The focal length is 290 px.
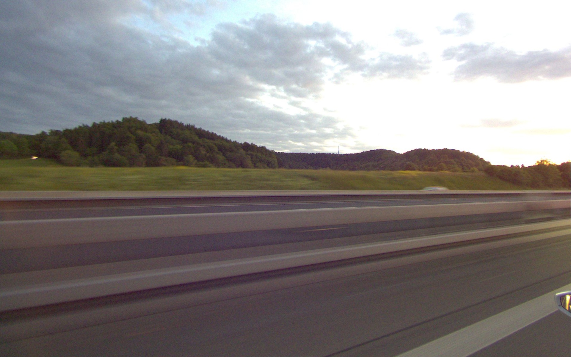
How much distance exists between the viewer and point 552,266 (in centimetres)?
545

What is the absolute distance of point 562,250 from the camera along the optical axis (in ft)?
22.3

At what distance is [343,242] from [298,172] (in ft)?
152

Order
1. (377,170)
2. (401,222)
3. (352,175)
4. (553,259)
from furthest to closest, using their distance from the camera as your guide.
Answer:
(377,170) → (352,175) → (553,259) → (401,222)

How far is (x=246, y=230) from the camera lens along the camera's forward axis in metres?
2.90

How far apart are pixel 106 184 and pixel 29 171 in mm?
9125

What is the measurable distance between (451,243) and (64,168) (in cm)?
4657

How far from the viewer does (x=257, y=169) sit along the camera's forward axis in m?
53.8

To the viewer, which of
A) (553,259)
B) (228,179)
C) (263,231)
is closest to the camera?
(263,231)

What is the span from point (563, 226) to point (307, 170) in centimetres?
4991

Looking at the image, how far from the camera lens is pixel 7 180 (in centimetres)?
2959

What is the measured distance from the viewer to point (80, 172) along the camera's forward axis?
35.4 metres

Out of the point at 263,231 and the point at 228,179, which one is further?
the point at 228,179

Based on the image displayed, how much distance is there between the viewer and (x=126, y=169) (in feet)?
129

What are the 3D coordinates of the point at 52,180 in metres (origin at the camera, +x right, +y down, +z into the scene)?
(-25.08, -0.02, 31.23)

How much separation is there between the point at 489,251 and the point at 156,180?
37110 millimetres

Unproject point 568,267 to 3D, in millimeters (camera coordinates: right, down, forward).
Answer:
(5237, 1558, 5457)

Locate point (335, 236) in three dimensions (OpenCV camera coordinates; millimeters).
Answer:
(1084, 1197, 6585)

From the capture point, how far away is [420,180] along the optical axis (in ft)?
207

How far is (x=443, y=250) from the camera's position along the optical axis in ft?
13.7

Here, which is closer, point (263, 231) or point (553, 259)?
point (263, 231)

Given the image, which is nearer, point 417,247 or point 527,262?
point 417,247

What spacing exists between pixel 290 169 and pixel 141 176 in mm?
28081
